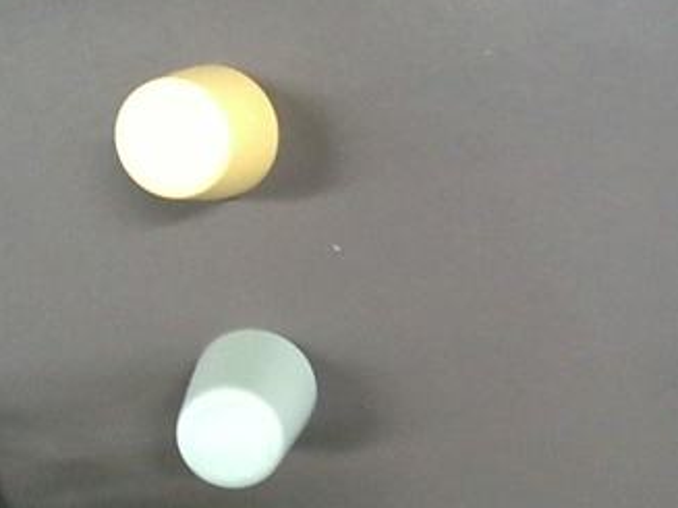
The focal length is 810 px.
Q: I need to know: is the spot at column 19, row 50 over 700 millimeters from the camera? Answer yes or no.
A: no
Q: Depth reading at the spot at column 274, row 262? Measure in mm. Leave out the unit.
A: 485
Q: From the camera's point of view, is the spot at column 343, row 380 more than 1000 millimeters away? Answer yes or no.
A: no
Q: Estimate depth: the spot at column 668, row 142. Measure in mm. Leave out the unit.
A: 463
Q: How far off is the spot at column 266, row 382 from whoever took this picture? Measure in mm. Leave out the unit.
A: 428
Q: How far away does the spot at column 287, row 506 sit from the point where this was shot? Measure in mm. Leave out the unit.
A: 513
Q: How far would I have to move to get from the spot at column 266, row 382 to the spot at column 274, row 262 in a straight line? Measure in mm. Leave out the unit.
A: 86
